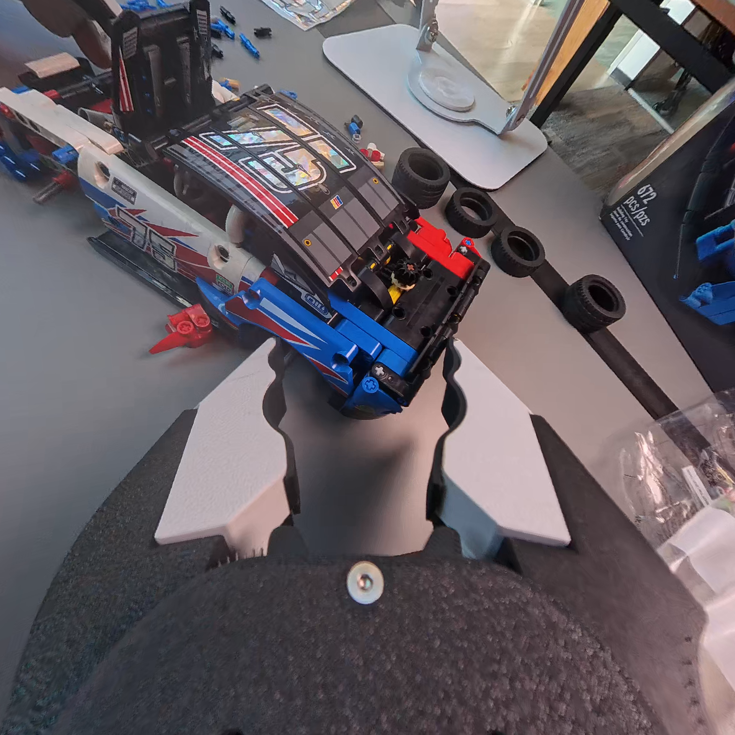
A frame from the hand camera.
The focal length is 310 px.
Prompt: the depth at pixel <696, 255>? [cm] Reply in plain English.
Response: Depth: 26.1cm.

Prompt: What depth would a depth sensor at the camera report for the box seen at <676, 222>? [cm] Reply in plain English.
Response: Its depth is about 26.9cm.

Prompt: By what amount is pixel <416, 483> deeper than pixel <324, 308>? [cm] Reply in plain English.
Response: Roughly 3.0cm farther from the camera.

Prompt: Compute the depth of pixel <54, 522> in camera coordinates. [cm] Reply in plain English.
Response: I'd say 12.3cm.

Prompt: For this image, is the camera closer to pixel <722, 229> or not, when compared with pixel <585, 493>?
Response: no

Prompt: What is the depth value of pixel <459, 592>? [cm] Reply in plain English.
Response: I'd estimate 4.9cm.

